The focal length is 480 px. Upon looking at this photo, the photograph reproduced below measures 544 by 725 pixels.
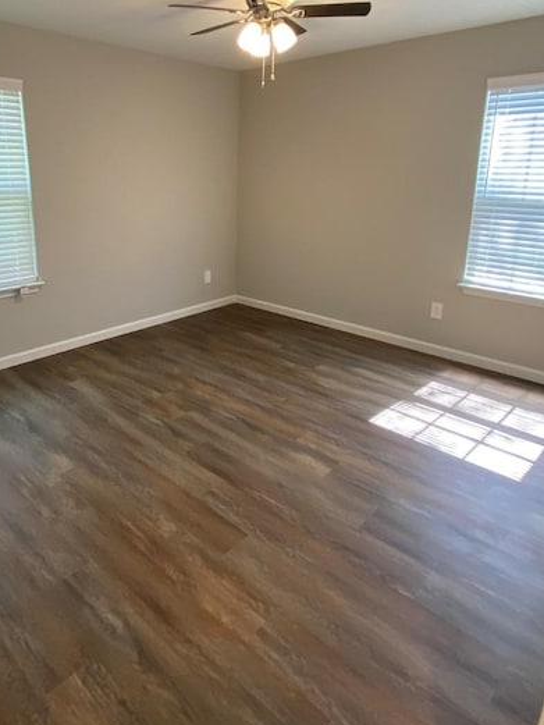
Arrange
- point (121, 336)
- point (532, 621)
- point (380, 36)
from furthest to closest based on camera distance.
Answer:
point (121, 336) > point (380, 36) > point (532, 621)

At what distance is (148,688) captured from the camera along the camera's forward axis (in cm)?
161

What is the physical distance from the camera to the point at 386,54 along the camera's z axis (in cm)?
365

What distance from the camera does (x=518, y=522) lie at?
2457mm

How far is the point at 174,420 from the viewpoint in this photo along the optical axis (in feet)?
9.83

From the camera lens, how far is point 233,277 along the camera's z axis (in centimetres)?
533

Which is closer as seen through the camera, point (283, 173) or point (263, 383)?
point (263, 383)

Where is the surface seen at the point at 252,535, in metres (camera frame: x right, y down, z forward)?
(-0.11, 0.70, 2.23)

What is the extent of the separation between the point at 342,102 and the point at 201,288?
2253mm

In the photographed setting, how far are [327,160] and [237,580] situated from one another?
139 inches

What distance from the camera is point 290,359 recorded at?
3.97 meters

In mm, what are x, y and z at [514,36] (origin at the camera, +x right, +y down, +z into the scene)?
(1622, -2215, 3166)

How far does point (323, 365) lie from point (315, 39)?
8.22 feet

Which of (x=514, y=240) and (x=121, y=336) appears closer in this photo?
(x=514, y=240)

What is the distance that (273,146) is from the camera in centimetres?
453

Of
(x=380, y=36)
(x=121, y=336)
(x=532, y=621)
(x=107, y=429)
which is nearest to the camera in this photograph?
(x=532, y=621)

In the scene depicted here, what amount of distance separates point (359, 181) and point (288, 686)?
3.61 metres

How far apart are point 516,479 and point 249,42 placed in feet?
8.56

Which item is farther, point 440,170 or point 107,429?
point 440,170

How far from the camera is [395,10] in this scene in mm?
2826

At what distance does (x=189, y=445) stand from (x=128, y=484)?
0.44 meters

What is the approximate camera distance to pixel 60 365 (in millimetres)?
3626

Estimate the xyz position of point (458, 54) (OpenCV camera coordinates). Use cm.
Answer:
(135, -226, 339)
